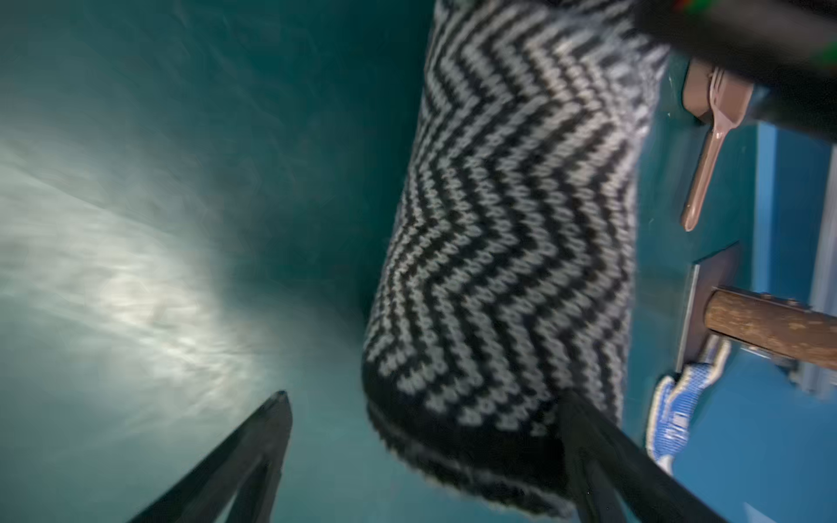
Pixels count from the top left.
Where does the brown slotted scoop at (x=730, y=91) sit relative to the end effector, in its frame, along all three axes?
29.1 centimeters to the right, 9.0 centimeters up, 24.6 centimeters forward
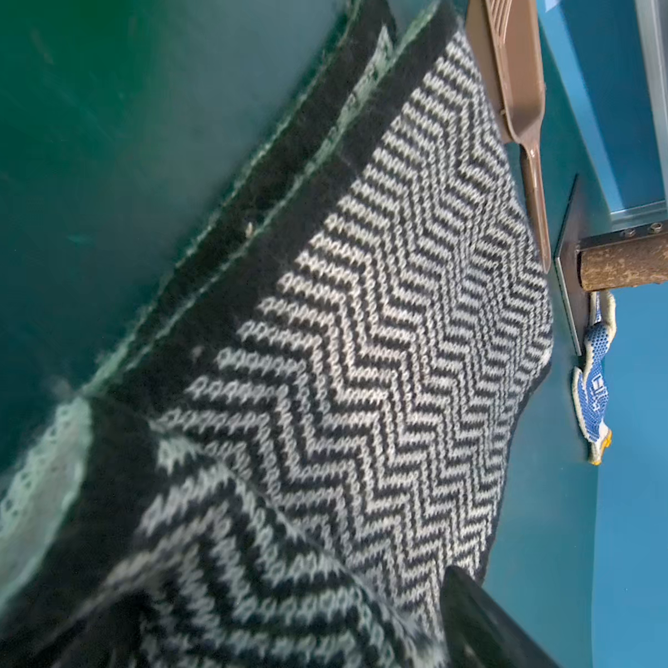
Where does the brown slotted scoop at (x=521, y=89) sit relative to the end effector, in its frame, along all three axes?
15.6 centimeters to the right, 12.1 centimeters up, 23.4 centimeters forward
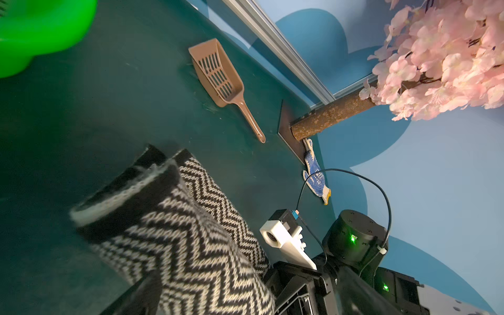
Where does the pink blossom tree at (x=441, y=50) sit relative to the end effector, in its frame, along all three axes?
30.0 centimeters to the right, 11.3 centimeters up, 25.8 centimeters forward
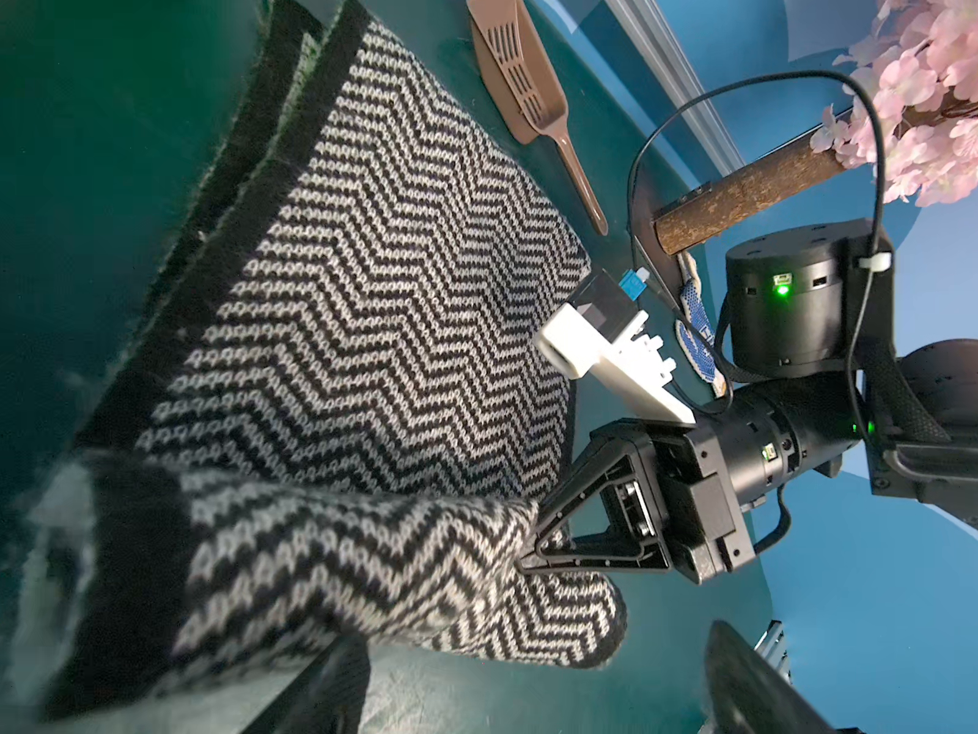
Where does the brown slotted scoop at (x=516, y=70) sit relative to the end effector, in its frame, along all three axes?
1.7 centimeters to the left, 15.0 centimeters up, 34.1 centimeters forward
